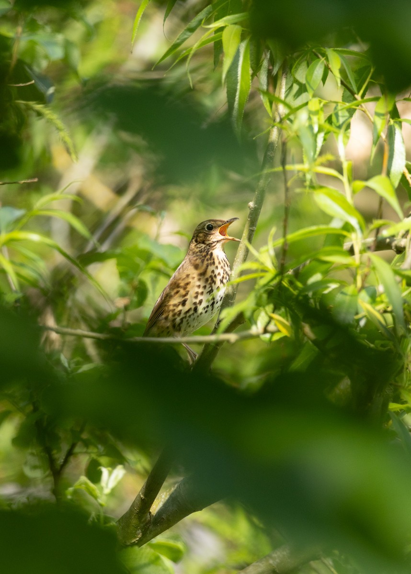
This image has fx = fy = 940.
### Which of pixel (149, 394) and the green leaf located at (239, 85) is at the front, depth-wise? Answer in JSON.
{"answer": "pixel (149, 394)"}

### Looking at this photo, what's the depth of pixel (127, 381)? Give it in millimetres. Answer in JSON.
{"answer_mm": 660}

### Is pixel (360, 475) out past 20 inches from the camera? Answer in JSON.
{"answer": true}

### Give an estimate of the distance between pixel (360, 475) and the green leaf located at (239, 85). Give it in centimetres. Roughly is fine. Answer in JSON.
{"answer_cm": 53}

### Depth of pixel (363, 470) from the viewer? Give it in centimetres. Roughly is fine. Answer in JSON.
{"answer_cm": 64}

